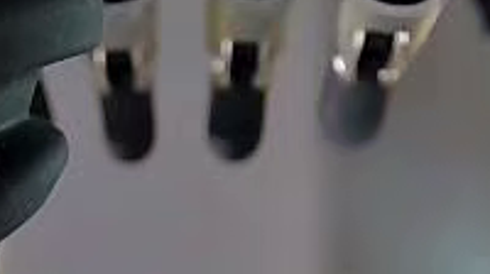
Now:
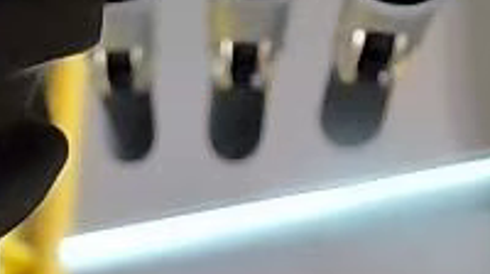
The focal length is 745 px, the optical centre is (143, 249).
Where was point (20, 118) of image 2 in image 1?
on the gripper
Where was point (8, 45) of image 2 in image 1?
on the gripper
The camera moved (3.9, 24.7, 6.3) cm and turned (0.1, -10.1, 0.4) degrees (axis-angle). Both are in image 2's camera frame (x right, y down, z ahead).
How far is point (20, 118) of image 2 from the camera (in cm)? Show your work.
Same point in image 1: it moves with the camera, so can't triangulate
Depth by eye ≈ 7.2 cm
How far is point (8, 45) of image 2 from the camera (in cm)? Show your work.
Same point in image 1: it moves with the camera, so can't triangulate
Depth by eye ≈ 6.0 cm
